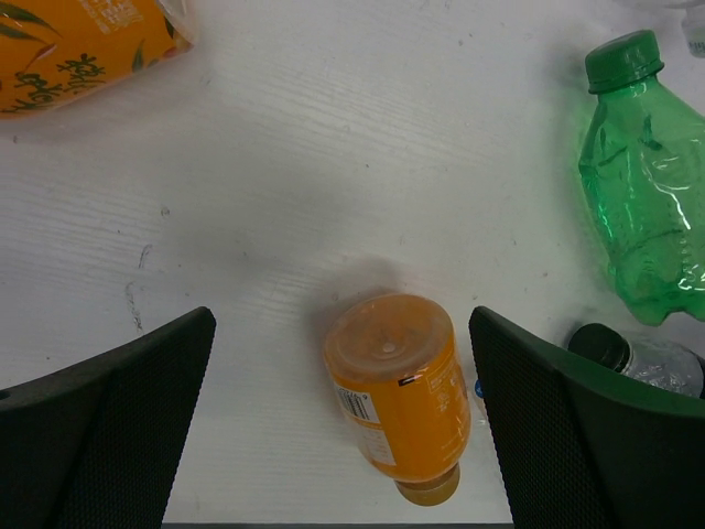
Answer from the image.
Calculate the distance from the small orange bottle located at 399,387 to the green bottle located at 650,209. A rough figure will do.
=> About 6 in.
Can you estimate how wide the small orange bottle located at 399,387 actually is? A rough figure will do.
=> About 2 in.
From this vantage point, how far off is the green bottle located at 650,209? A rough figure will do.
=> About 9 in.
Need depth of the black cap from the camera. A rough figure will do.
=> About 10 in.
depth from camera for the small orange bottle located at 399,387
A rough figure will do.
=> About 7 in.
